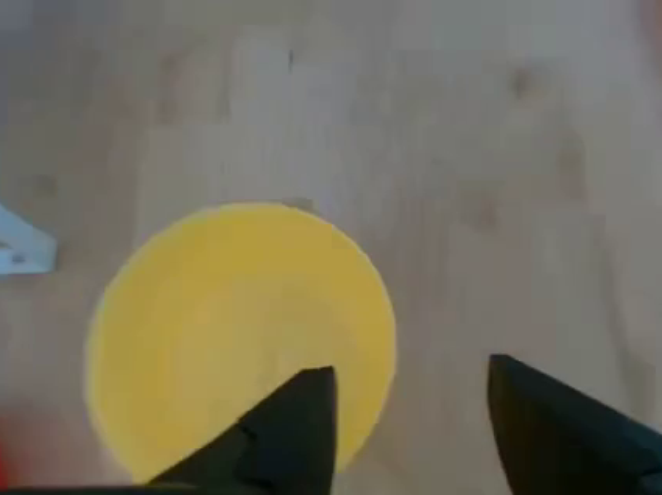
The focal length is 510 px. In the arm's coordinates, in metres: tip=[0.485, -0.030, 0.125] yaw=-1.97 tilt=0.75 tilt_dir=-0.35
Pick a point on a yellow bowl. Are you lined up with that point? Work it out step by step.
Yellow bowl: at (243, 302)
Where the gripper would land, going straight down: (397, 436)
Error right in the image ≈ -0.069 m
Error up in the image ≈ 0.059 m
Image right, in the arm's axes = (cos(yaw), sin(yaw)) = (cos(-1.97), sin(-1.97)) = (-0.389, -0.921)
Image up, in the arm's axes = (-sin(yaw), cos(yaw)) = (0.921, -0.389)
Move = error right * image right + error up * image up = -0.069 * (-0.389, -0.921) + 0.059 * (0.921, -0.389) = (0.081, 0.041) m
Goal = tip + move = (0.485, -0.030) + (0.081, 0.041) = (0.566, 0.011) m
Length of the move = sqrt(0.081^2 + 0.041^2) = 0.091 m
Lined up (within 0.02 m)? 0.091 >= 0.02, so no
